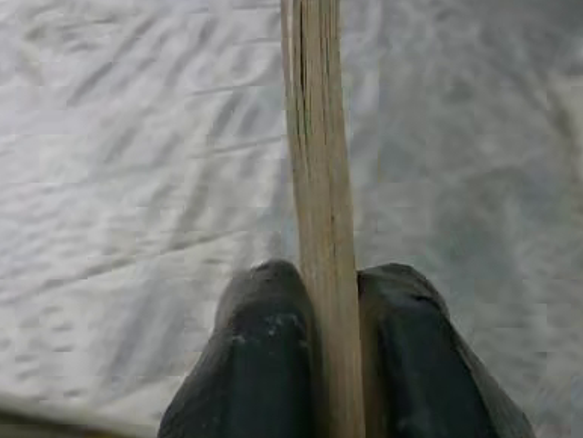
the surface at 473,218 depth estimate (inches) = 21.6
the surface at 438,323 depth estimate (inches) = 2.8
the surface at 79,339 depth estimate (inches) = 15.0
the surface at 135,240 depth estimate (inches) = 17.9
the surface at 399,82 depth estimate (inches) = 28.5
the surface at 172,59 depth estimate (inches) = 26.8
